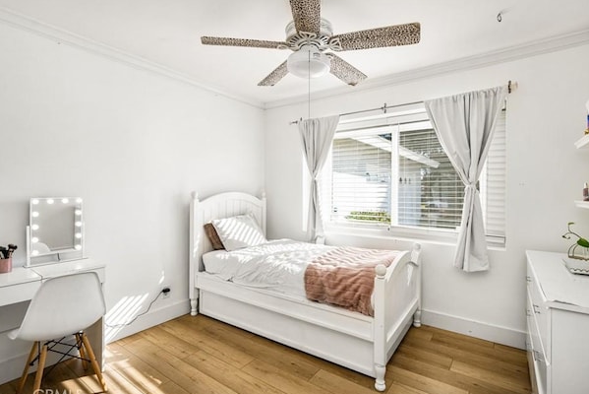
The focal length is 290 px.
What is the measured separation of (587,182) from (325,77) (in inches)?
96.7

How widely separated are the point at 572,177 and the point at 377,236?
1719mm

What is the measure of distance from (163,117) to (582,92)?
12.1 feet

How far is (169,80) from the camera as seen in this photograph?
10.00 ft

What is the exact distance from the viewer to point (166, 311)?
121 inches

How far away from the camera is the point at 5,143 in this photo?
2.09 m

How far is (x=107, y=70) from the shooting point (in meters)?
2.59

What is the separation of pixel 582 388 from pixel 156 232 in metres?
3.18

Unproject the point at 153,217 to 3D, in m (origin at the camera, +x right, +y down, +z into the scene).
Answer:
(-1.42, 0.20, 2.96)

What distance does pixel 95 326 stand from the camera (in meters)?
2.26

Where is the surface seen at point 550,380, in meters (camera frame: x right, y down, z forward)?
(1.10, 0.79, 1.25)

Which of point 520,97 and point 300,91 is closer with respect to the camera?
point 520,97

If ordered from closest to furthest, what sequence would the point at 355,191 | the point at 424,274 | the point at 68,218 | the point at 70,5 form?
the point at 70,5
the point at 68,218
the point at 424,274
the point at 355,191

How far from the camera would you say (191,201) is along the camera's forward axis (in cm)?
318

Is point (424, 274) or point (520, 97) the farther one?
point (424, 274)

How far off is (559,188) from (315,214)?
2.31 metres

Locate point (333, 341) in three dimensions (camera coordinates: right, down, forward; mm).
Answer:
(305, 1109, 2249)

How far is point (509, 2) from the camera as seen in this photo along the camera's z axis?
1873 mm

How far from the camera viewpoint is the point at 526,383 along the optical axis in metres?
2.02

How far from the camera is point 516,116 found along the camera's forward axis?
246 cm

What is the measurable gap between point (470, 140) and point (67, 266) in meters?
3.46

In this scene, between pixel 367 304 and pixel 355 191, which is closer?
pixel 367 304

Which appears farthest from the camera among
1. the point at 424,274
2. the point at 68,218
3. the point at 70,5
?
the point at 424,274
